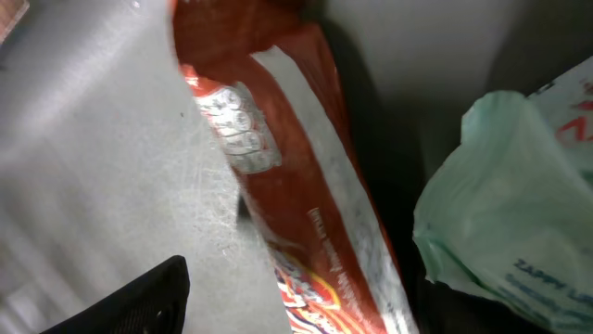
- Find the depth of pixel (130, 205).
- roughly 12.3 cm
- Which is further into the scene, pixel (461, 178) or pixel (79, 38)?
- pixel (79, 38)
- Find the depth of pixel (524, 71).
- roughly 8.1 cm
- Out of pixel (462, 85) and pixel (530, 226), which is closer in?
- pixel (530, 226)
- How far is pixel (256, 15) from me, looking through this camera?
- roughly 7.1 cm
